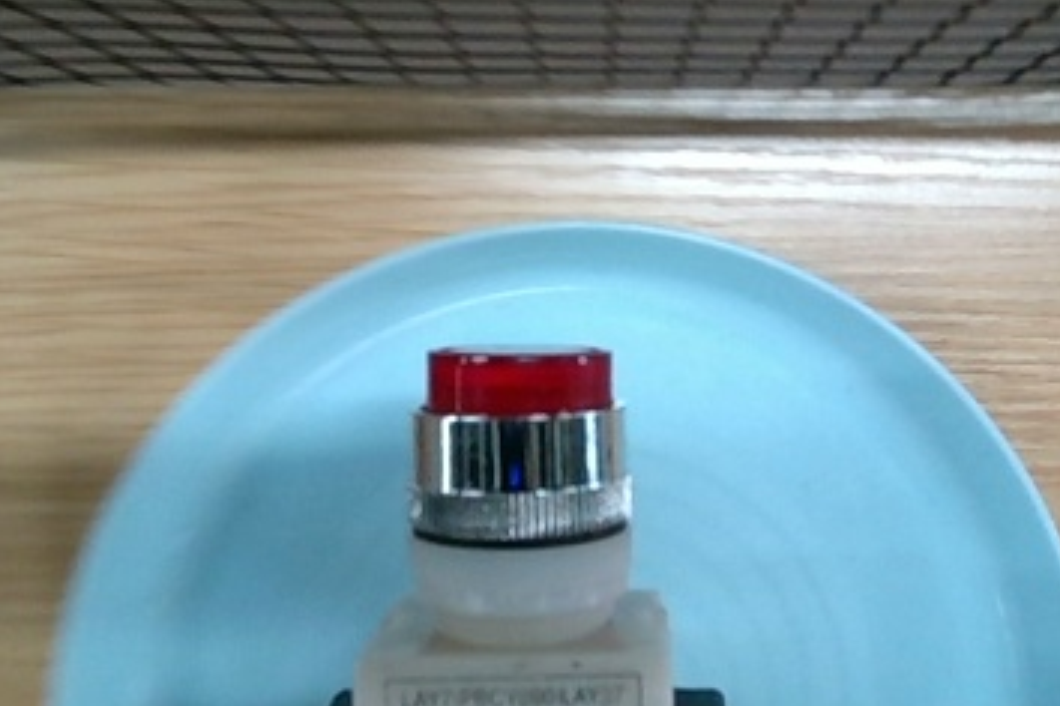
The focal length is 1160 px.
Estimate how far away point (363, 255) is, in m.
0.216
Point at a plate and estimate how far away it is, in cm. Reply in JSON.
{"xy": [848, 545], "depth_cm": 21.1}
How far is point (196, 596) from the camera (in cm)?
20.6
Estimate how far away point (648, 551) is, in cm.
21.0
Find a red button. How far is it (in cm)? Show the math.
Pixel: (555, 378)
Edge pixels: (429, 381), (609, 381)
Apparent span = 609 − 429 = 180 px
Actual span ≈ 2.1 cm
Depth = focal length × actual span ÷ apparent span = 1160 × 2.1 ÷ 180 = 13.5 cm
